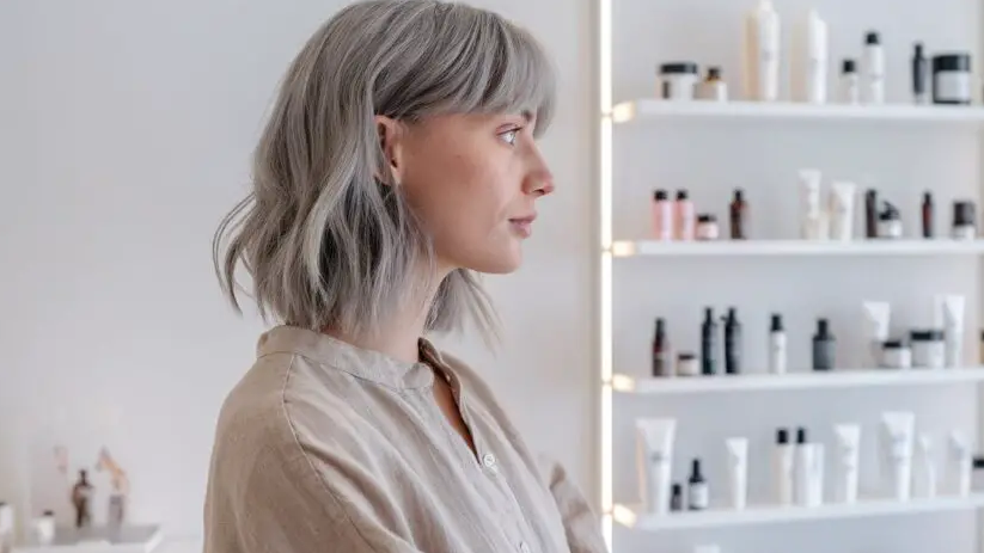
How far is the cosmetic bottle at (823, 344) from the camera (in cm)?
268.8
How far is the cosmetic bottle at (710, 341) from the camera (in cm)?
261.7
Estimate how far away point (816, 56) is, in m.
2.645
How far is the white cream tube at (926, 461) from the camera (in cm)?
275.0
